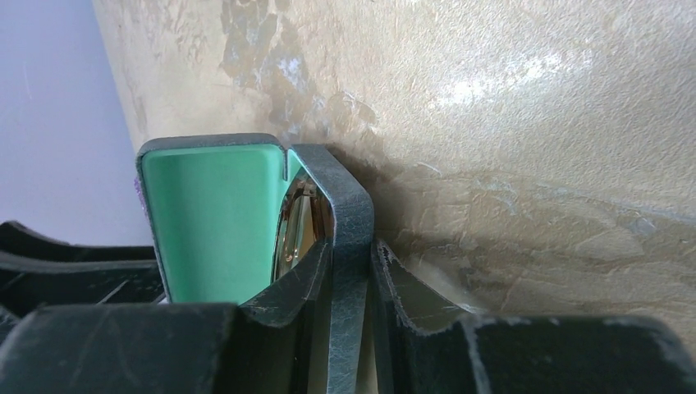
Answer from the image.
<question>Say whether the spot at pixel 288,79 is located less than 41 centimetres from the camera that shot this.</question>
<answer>Yes.</answer>
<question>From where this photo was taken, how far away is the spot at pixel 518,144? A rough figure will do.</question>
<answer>10 centimetres.</answer>
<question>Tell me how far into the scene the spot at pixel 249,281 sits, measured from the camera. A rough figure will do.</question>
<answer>21 centimetres.</answer>
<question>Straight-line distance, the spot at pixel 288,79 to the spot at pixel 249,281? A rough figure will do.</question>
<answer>12 centimetres.</answer>
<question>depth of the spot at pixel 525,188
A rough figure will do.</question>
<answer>11 centimetres.</answer>
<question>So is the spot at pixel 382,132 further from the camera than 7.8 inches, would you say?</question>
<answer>No.</answer>
